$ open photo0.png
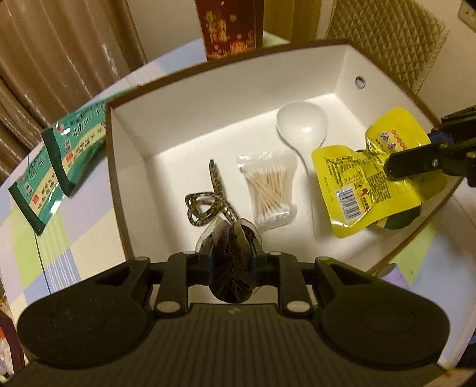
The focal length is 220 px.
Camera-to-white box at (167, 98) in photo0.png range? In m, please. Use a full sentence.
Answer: The white box at (167, 98) in photo0.png lies at roughly 0.228 m from the camera.
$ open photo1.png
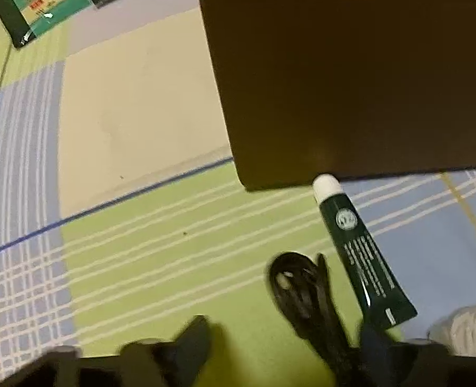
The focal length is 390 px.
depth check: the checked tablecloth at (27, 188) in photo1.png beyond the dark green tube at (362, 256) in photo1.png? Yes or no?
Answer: Yes.
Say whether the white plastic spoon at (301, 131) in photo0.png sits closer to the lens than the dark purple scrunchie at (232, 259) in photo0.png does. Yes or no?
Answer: No.
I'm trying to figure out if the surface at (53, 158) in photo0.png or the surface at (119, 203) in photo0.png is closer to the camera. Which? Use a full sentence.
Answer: Of the surface at (53, 158) in photo0.png and the surface at (119, 203) in photo0.png, nearest the camera position is the surface at (119, 203) in photo0.png.
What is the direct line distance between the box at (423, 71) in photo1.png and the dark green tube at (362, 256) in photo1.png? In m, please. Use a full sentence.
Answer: The distance of the box at (423, 71) in photo1.png from the dark green tube at (362, 256) in photo1.png is about 0.086 m.
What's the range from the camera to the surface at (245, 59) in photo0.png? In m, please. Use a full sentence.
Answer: In camera coordinates, the surface at (245, 59) in photo0.png has a depth of 0.224 m.
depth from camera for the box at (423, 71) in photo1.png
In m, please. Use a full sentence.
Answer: From where the picture was taken, the box at (423, 71) in photo1.png is about 0.139 m away.
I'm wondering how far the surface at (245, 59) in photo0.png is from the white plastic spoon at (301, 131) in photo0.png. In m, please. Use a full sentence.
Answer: In the real scene, the white plastic spoon at (301, 131) in photo0.png and the surface at (245, 59) in photo0.png are separated by 0.122 m, point to point.
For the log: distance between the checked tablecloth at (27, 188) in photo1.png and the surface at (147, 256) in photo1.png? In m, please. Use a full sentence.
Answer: distance from the checked tablecloth at (27, 188) in photo1.png to the surface at (147, 256) in photo1.png is roughly 0.107 m
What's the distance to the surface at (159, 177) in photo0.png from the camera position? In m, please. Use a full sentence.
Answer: The camera sees the surface at (159, 177) in photo0.png at a depth of 0.285 m.
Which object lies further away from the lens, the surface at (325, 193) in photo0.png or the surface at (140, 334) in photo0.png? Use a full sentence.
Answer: Of the pair the surface at (325, 193) in photo0.png and the surface at (140, 334) in photo0.png, the one farther out is the surface at (325, 193) in photo0.png.
